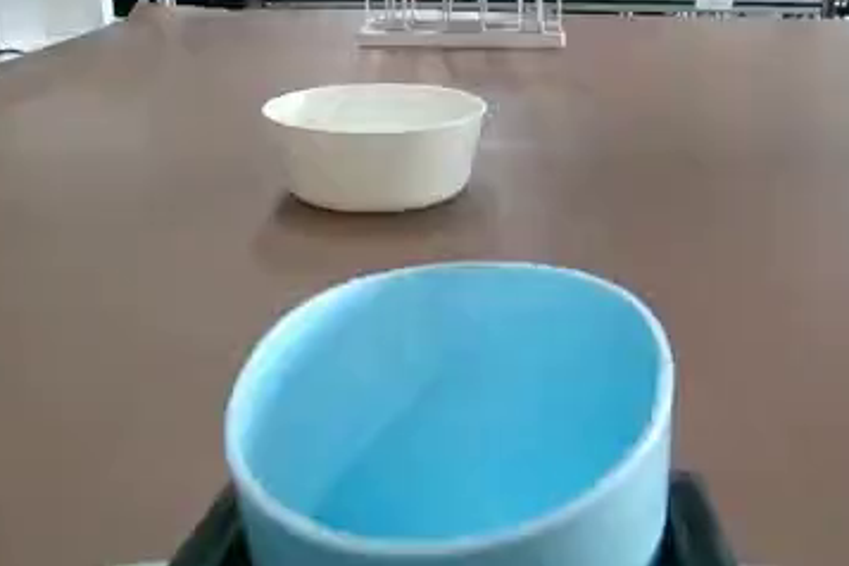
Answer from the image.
[INFO] the light-blue cylindrical cup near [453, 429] offset from fingertips (millimeters; positive means right and down and forward): [-5, -5, 21]
